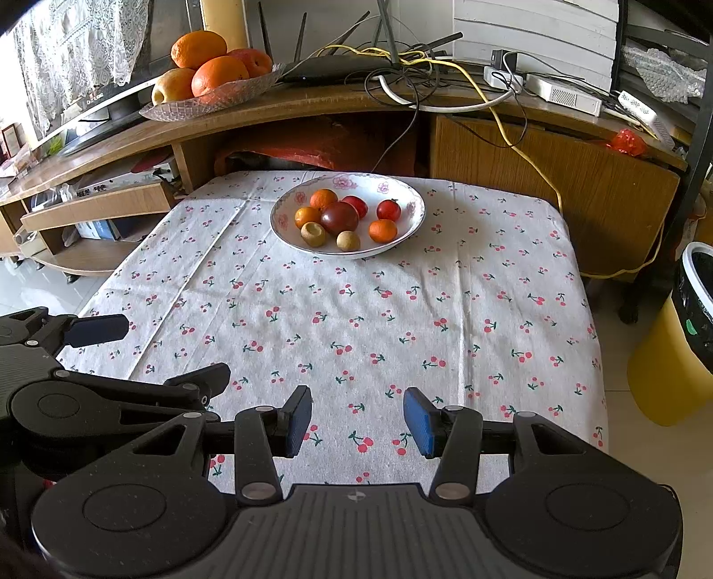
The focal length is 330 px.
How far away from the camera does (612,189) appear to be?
1.214 ft

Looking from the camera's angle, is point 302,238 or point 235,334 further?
point 302,238

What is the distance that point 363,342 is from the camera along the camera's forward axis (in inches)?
11.20

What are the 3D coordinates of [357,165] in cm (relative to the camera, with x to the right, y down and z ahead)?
(-0.1, -23.9, 49.4)

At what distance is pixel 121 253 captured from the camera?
65.0cm

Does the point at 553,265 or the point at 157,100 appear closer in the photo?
the point at 553,265

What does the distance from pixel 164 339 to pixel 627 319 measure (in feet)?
2.77

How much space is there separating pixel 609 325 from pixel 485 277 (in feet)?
1.61

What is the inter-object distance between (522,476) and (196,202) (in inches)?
21.31

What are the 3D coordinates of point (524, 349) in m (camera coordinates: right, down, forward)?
(0.145, 0.031, 0.262)

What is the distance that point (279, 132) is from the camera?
0.50 metres

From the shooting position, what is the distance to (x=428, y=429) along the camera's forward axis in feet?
0.32

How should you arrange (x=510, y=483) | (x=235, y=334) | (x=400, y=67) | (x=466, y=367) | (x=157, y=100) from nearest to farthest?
1. (x=510, y=483)
2. (x=466, y=367)
3. (x=235, y=334)
4. (x=157, y=100)
5. (x=400, y=67)

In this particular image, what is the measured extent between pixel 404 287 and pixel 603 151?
0.37m

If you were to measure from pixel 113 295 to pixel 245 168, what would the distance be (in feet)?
1.05

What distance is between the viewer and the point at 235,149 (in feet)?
1.62

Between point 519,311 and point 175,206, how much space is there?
52.4 cm

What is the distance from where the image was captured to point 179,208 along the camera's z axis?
45.3 centimetres

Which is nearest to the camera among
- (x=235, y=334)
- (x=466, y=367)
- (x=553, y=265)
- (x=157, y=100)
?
(x=466, y=367)

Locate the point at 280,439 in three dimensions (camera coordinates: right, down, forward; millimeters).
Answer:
(-23, 37, 90)

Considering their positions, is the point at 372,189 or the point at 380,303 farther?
the point at 372,189

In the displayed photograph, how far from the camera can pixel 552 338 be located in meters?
0.26

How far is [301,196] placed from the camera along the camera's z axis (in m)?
0.41
